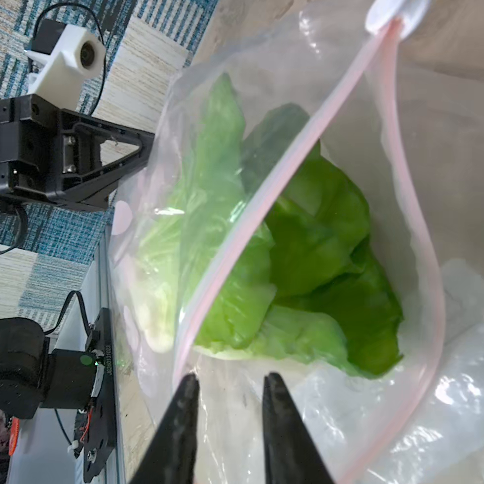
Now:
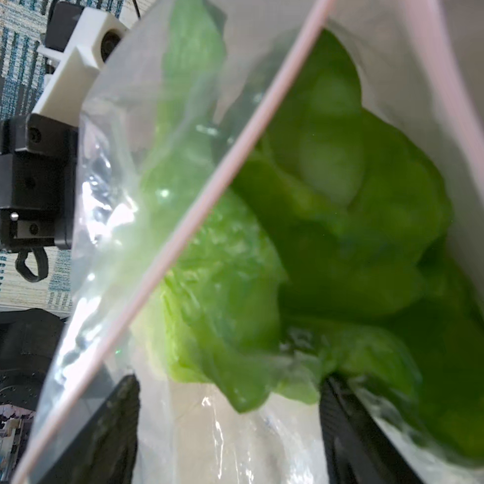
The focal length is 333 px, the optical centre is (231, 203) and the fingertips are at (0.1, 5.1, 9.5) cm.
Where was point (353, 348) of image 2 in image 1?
[308, 325]
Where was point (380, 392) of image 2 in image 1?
[322, 345]
